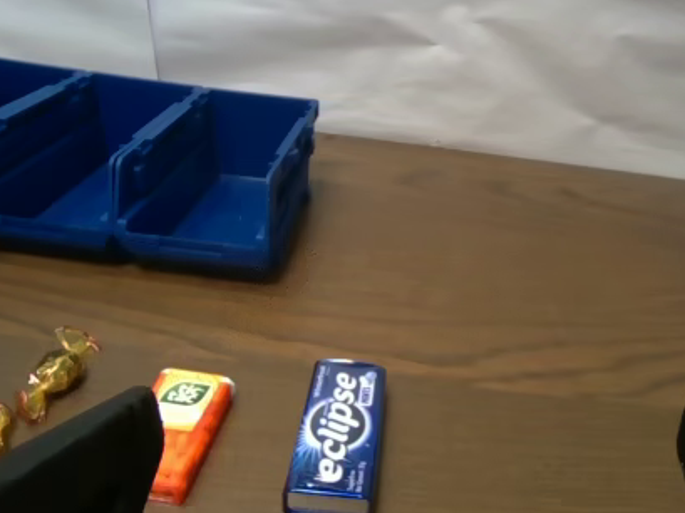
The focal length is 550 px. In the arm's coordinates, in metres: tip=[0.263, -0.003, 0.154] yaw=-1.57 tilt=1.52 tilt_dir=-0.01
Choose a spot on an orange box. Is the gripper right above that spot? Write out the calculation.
Orange box: at (186, 419)
Spot straight below the gripper: below the picture
Error right in the picture ≈ -0.041 m
Error up in the picture ≈ -0.008 m (measured in the arm's xy plane; from this camera angle, the point appears above the landing spot)
Picture right, in the arm's axes = (cos(yaw), sin(yaw)) = (cos(-1.57), sin(-1.57)) = (0.001, -1.000)
Picture up, in the arm's axes = (-sin(yaw), cos(yaw)) = (1.000, 0.001)
Move = error right * picture right + error up * picture up = -0.041 * (0.001, -1.000) + (-0.008) * (1.000, 0.001) = (-0.008, 0.041) m
Goal = tip + move = (0.263, -0.003) + (-0.008, 0.041) = (0.255, 0.038) m
Length of the move = sqrt((-0.008)^2 + 0.041^2) = 0.042 m
Lined up (within 0.02 m)? 0.042 >= 0.02, so no
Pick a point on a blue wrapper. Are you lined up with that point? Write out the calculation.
Blue wrapper: at (329, 492)
Spot straight below the gripper: below the picture
Error right in the picture ≈ -0.025 m
Error up in the picture ≈ 0.068 m
Picture right, in the arm's axes = (cos(yaw), sin(yaw)) = (cos(-1.57), sin(-1.57)) = (0.001, -1.000)
Picture up, in the arm's axes = (-sin(yaw), cos(yaw)) = (1.000, 0.001)
Move = error right * picture right + error up * picture up = -0.025 * (0.001, -1.000) + 0.068 * (1.000, 0.001) = (0.068, 0.025) m
Goal = tip + move = (0.263, -0.003) + (0.068, 0.025) = (0.331, 0.022) m
Length of the move = sqrt(0.068^2 + 0.025^2) = 0.072 m
Lined up (within 0.02 m)? 0.072 >= 0.02, so no
